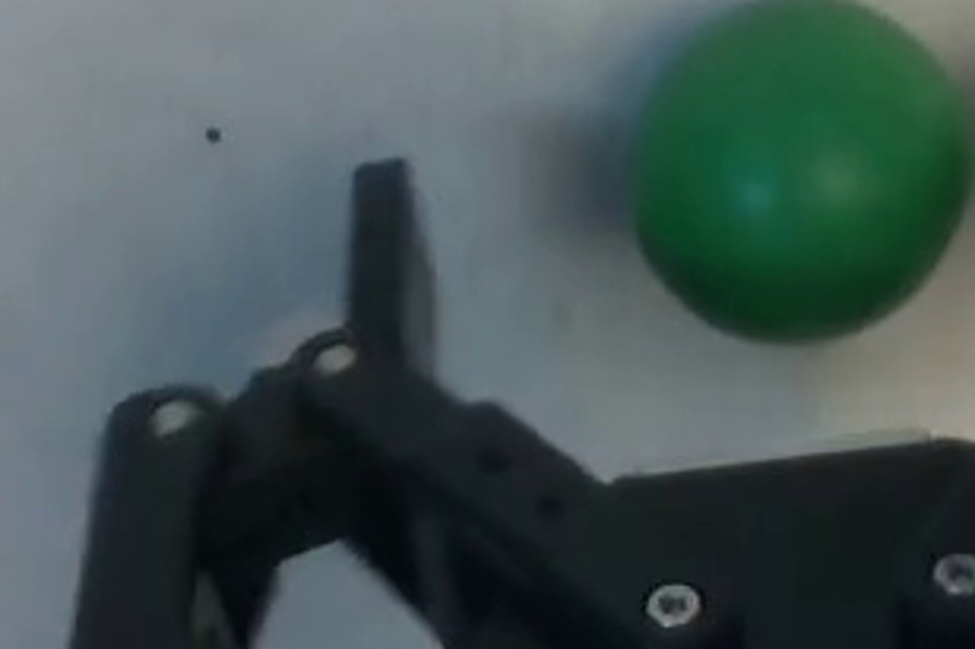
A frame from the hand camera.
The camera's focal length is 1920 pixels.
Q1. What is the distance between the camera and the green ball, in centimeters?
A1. 23.1 cm

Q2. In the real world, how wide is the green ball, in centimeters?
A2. 4.4 cm

